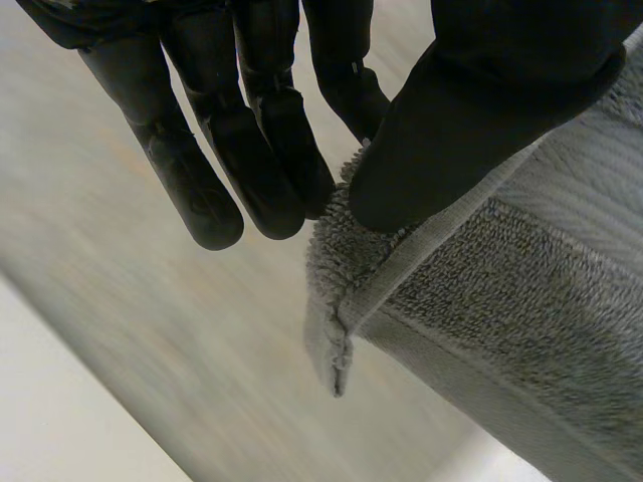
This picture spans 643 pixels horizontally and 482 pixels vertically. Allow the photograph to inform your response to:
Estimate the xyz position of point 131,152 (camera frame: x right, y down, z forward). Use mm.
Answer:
(-252, -122, 516)

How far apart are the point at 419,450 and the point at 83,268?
1.612 ft

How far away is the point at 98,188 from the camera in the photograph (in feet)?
1.682

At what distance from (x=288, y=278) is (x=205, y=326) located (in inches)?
4.86

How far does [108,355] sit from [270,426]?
0.227 metres

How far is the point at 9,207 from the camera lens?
1.672ft

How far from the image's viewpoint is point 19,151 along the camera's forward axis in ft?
1.685

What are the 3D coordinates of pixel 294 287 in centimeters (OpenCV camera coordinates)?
(-3.6, 5.6, 51.0)

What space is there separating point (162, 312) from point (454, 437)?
0.408 m

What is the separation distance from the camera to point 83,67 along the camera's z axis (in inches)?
20.59

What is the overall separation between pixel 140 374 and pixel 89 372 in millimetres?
61

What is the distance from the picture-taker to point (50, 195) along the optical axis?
1.677 feet

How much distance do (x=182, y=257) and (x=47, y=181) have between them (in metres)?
0.205

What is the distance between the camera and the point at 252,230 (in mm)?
513

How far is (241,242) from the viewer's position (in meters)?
0.512

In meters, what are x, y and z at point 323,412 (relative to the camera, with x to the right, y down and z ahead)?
(0.001, 0.215, 0.502)

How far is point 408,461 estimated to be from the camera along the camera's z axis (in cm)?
50.0

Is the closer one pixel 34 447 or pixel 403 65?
pixel 34 447

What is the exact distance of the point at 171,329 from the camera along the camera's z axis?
505mm
